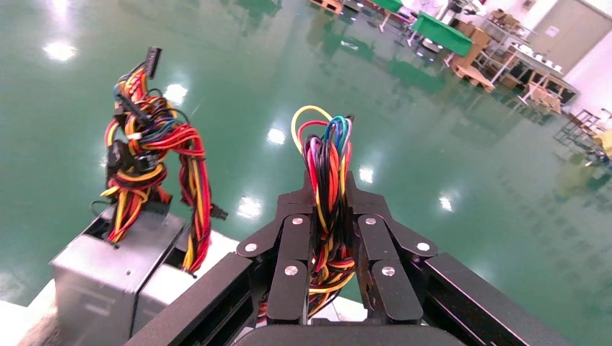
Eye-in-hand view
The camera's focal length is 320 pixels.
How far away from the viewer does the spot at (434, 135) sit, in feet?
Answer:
10.1 feet
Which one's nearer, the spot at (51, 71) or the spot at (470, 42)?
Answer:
The spot at (51, 71)
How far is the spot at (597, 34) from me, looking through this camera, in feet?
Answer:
16.0 feet
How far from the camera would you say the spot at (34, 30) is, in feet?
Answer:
6.2 feet
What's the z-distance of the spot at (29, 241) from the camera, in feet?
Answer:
3.6 feet
